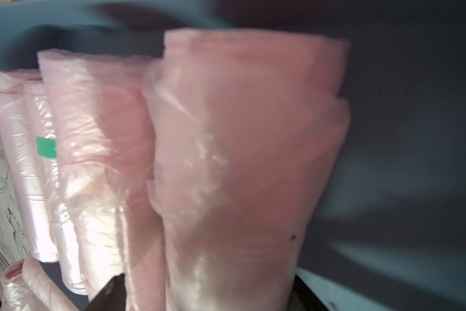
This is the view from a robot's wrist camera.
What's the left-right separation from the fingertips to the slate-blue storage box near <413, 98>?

Right 6.2 cm.

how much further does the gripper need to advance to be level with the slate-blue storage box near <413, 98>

0.7 cm.

